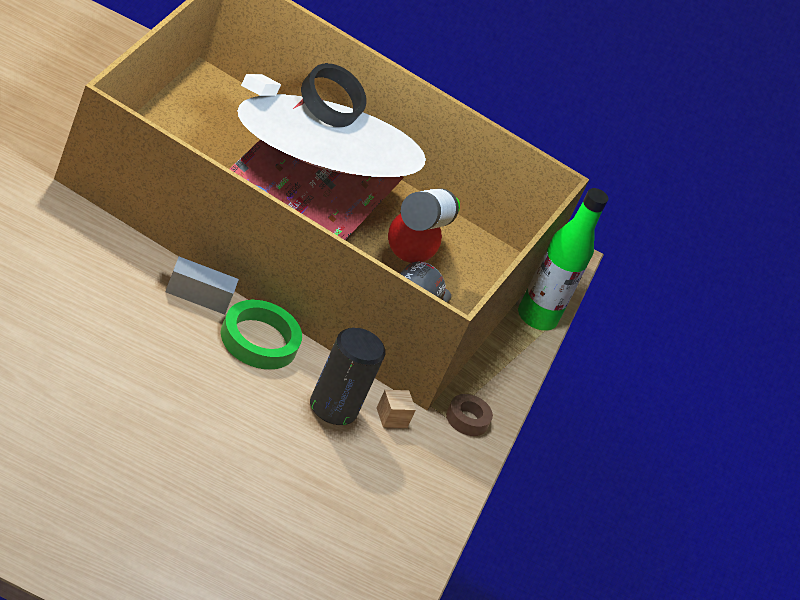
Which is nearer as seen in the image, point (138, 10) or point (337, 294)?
point (337, 294)

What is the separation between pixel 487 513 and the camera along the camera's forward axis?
16.976 feet

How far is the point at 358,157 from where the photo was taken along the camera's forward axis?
407.4 cm

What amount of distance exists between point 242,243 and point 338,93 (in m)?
0.397

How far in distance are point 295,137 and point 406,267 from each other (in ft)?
0.767

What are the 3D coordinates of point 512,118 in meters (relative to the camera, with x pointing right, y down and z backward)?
(0.227, -0.367, -6.026)

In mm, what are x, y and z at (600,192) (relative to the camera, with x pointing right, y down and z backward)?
(271, -145, -4034)

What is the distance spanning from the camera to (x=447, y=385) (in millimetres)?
4003

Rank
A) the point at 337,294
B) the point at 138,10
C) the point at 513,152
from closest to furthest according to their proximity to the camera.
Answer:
the point at 337,294 → the point at 513,152 → the point at 138,10

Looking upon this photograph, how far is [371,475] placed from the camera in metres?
3.834

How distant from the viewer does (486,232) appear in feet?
13.995

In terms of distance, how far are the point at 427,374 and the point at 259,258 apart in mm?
271

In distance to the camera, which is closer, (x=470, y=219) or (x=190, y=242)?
(x=190, y=242)

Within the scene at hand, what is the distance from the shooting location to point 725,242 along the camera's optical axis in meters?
5.962

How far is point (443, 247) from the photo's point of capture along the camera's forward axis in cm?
420.9

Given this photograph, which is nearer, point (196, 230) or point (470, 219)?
point (196, 230)

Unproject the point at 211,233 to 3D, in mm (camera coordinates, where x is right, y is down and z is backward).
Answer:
(-251, -88, -3969)

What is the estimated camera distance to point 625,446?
5419 mm

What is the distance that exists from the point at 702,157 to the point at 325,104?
84.52 inches

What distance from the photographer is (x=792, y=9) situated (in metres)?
6.666

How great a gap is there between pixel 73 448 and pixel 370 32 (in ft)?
8.256

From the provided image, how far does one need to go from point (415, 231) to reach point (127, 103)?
44.6cm

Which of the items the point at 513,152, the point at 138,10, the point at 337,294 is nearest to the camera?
the point at 337,294
